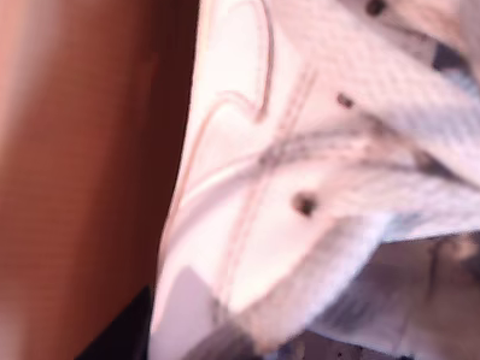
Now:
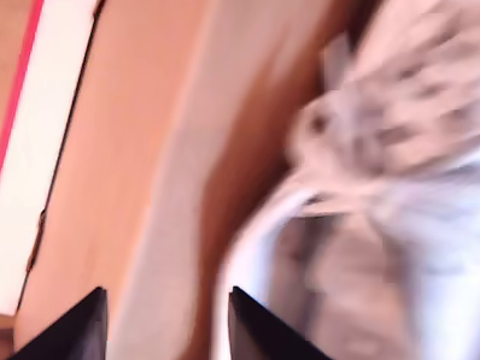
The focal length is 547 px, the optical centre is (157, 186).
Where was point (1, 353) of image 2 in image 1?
out of view
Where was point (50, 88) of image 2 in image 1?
out of view
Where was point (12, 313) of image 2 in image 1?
out of view
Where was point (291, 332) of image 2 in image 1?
on the gripper
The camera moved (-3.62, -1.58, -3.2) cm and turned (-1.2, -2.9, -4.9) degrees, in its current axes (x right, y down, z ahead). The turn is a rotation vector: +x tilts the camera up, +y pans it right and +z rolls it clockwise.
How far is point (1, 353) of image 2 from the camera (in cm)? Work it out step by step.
In image 1: out of view, so can't triangulate
Depth by eye ~ 38.1 cm
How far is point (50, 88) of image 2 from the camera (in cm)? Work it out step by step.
In image 1: out of view, so can't triangulate
Depth by eye ~ 36.3 cm
